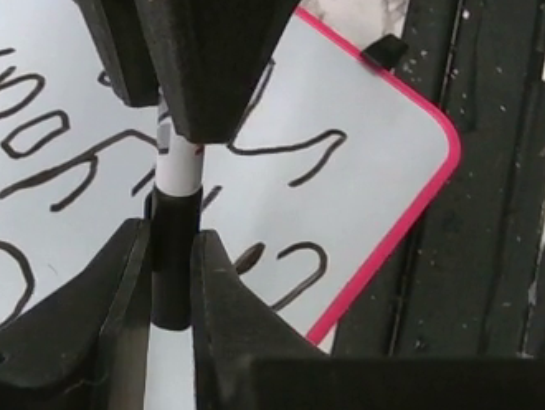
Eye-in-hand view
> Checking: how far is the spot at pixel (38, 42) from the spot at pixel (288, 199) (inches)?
approx. 5.2 inches
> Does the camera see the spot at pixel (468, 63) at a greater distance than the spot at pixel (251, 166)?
yes
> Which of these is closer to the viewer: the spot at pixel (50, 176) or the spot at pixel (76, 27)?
the spot at pixel (50, 176)
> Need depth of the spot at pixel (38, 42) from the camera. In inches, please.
approx. 10.9 inches
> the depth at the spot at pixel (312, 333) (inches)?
approx. 9.7 inches
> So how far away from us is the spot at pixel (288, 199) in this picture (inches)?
approx. 10.8 inches
